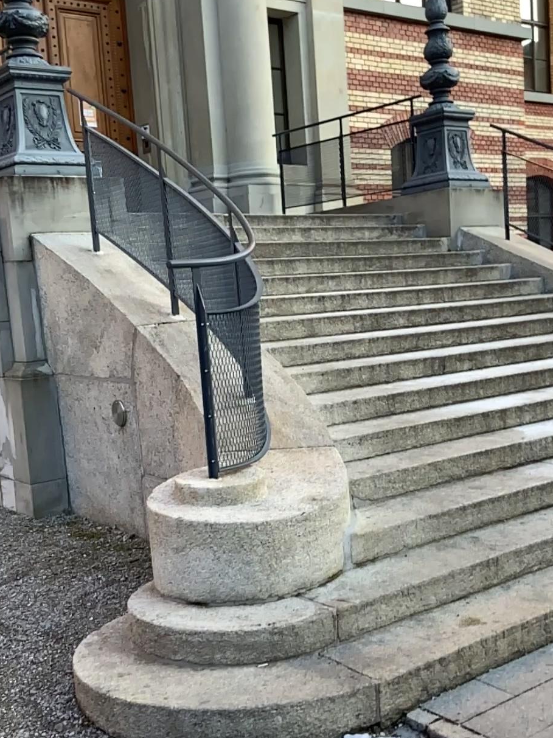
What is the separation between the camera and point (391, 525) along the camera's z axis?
170 inches

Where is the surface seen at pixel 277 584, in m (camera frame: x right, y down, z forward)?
(0.00, 0.85, 3.75)

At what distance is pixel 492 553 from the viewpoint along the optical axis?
429cm

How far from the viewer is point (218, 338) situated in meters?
4.33

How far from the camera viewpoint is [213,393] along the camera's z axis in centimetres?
451

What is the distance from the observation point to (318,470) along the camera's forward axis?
4.21 metres

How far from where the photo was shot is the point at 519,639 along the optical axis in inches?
150

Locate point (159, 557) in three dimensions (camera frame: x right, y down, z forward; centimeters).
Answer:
(-46, 74, 375)

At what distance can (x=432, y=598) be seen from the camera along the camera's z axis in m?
3.92

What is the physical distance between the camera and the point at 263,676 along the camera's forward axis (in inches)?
131

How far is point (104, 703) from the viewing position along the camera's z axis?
332 centimetres
